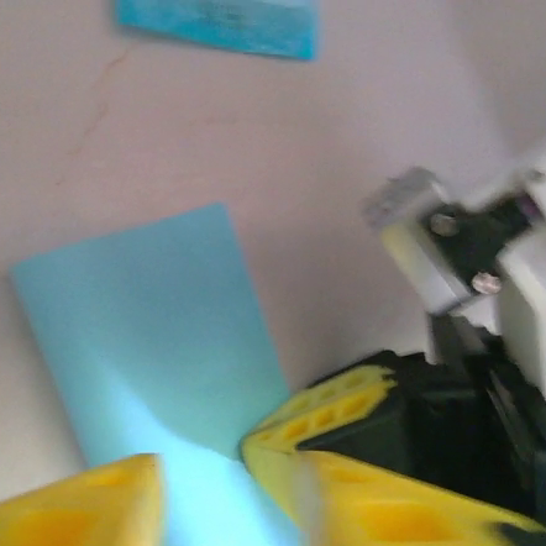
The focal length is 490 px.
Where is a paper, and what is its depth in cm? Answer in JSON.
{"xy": [145, 321], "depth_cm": 18.2}
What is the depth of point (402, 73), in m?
0.251
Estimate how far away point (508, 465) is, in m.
0.135
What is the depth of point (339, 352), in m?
0.224
